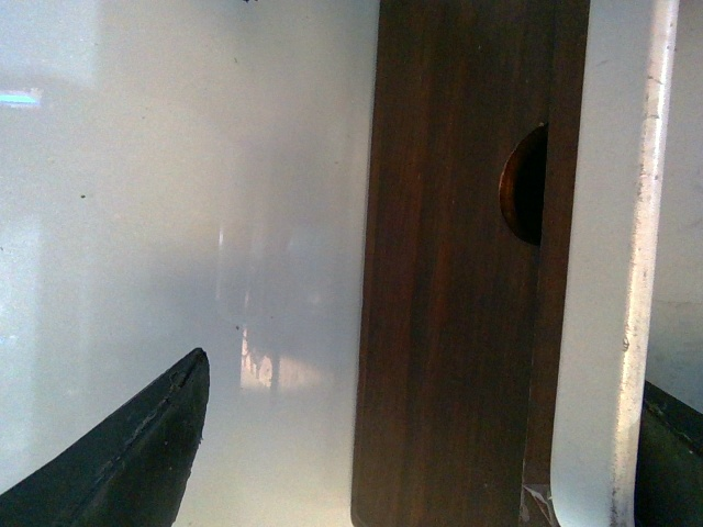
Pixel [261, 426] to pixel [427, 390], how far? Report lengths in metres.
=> 0.084
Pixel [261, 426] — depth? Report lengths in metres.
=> 0.211
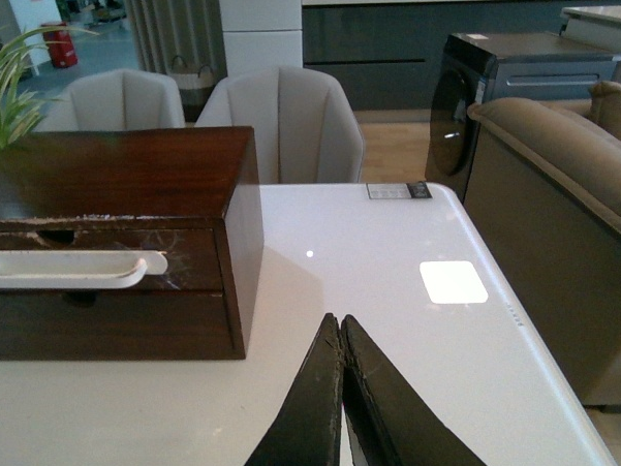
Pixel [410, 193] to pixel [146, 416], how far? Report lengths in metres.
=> 0.674
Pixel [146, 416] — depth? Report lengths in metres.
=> 0.446
